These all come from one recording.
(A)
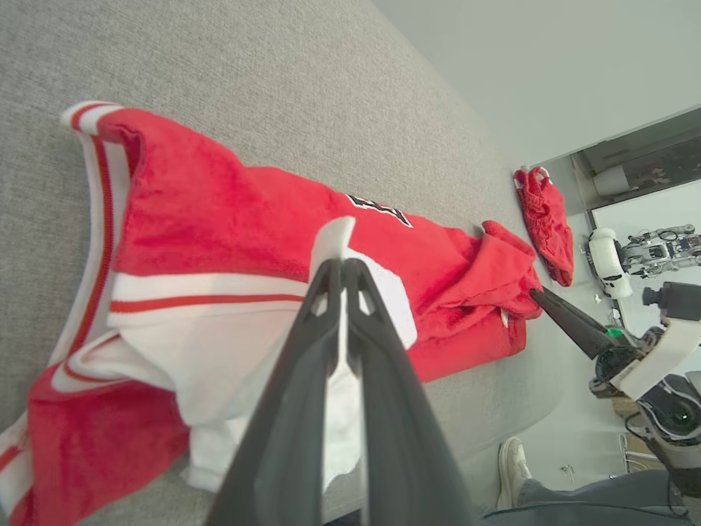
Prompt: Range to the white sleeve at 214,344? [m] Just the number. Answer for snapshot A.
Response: 0.12

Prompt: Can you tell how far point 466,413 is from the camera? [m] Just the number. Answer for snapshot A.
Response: 0.35

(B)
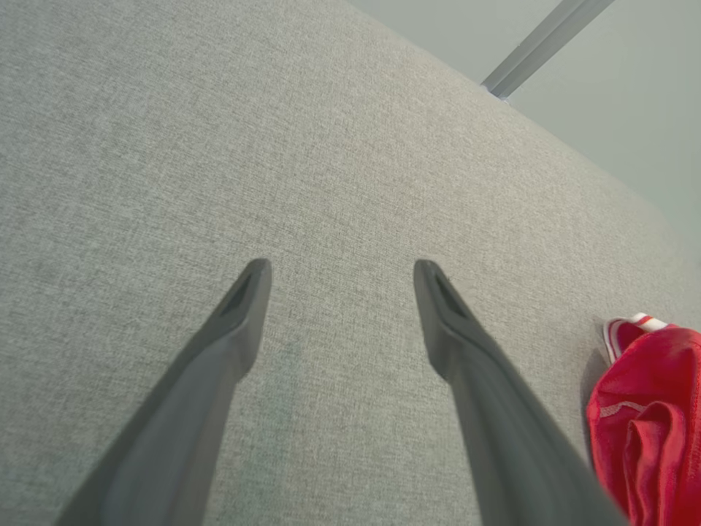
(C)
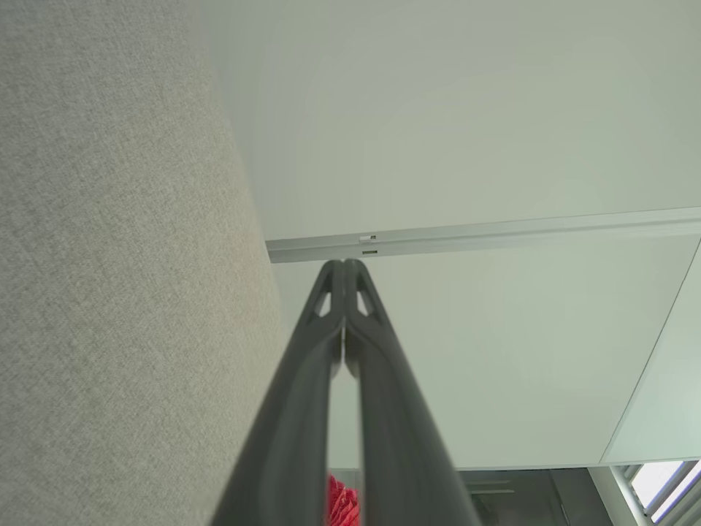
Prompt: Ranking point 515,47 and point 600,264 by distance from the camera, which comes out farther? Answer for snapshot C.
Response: point 600,264

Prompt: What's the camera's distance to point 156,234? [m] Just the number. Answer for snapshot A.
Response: 0.11

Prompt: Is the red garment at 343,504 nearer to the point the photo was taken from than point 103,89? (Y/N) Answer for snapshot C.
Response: N

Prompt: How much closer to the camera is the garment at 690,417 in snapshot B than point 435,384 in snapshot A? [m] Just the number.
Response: 0.11

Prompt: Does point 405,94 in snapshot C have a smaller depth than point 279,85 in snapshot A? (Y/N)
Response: N

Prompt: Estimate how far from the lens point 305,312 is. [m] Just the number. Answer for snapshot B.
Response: 0.17

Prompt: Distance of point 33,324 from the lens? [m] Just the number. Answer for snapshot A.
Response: 0.12

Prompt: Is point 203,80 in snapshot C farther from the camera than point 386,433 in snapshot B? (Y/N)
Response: Y

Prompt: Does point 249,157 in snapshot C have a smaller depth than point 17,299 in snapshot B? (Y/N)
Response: N

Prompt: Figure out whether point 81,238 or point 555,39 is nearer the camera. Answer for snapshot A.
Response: point 81,238

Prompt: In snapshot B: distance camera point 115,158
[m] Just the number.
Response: 0.15

